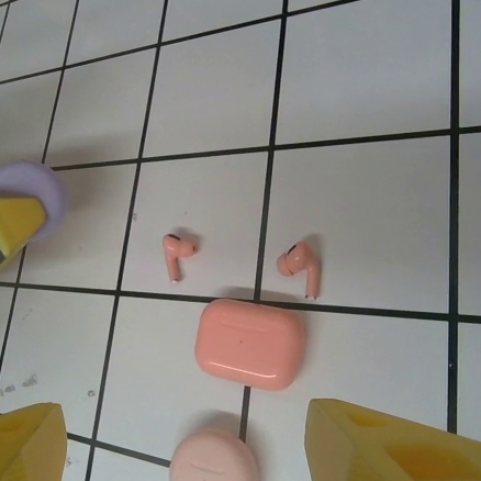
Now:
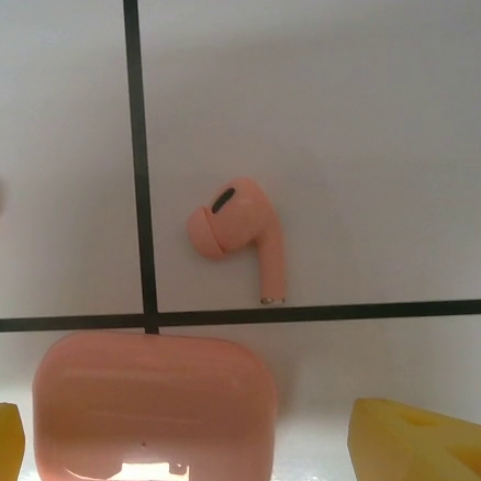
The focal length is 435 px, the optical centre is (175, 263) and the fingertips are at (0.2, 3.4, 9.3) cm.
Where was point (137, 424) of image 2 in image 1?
[240, 340]
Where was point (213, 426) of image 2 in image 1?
[273, 345]
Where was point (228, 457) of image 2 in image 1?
[278, 359]
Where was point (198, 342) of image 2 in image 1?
[273, 308]
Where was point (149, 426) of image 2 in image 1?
[245, 342]
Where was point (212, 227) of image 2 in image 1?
[286, 263]
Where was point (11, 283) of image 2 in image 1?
[198, 279]
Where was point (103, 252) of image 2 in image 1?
[240, 270]
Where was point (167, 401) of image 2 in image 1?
[254, 330]
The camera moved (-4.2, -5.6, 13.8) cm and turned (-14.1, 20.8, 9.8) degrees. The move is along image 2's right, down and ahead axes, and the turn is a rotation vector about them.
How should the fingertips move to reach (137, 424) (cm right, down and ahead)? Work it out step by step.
In image 1: (240, 340)
Lens distortion: small
With the camera's turn undone = (240, 340) rotated by (14.1, -20.8, -9.8) degrees = (83, 233)
Shift in y = 233 − 424 = -191 px
Pixels from centre = 233 − 263 = -30 px
Depth = (focal length × move down − pixels from centre × move ahead) / shift = (435 × (-5.6) − (-30) × 13.8) / (-191) = (-2436 − (-414)) / (-191) = -2022 / (-191) = 10.6 cm
Right of the camera = (x − centre x) × depth / focal length = (137 − 175) × 10.6 / 435 = -0.9 cm
Down from the camera = (y − centre y) × depth / focal length = (424 − 263) × 10.6 / 435 = 3.9 cm
From the fingertips = (right, down, depth) − fingertips = (-0.9, 3.9, 10.6) − (0.2, 3.4, 9.3) = (-1.1, 0.5, 1.3) cm
Between the fingers? maybe
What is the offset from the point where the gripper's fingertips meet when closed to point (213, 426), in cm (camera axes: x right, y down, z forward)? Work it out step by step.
In image 1: (273, 345)
Lens distortion: small
With the camera's turn undone = (273, 345) rotated by (14.1, -20.8, -9.8) degrees = (116, 232)
Shift in y = 232 − 426 = -194 px
Pixels from centre = 232 − 263 = -31 px
Depth = (focal length × move down − pixels from centre × move ahead) / shift = (435 × (-5.6) − (-31) × 13.8) / (-194) = (-2436 − (-427.8)) / (-194) = -2008.2 / (-194) = 10.4 cm
Right of the camera = (x − centre x) × depth / focal length = (213 − 175) × 10.4 / 435 = 0.9 cm
Down from the camera = (y − centre y) × depth / focal length = (426 − 263) × 10.4 / 435 = 3.9 cm
From the fingertips = (right, down, depth) − fingertips = (0.9, 3.9, 10.4) − (0.2, 3.4, 9.3) = (0.7, 0.5, 1.1) cm
Between the fingers? maybe
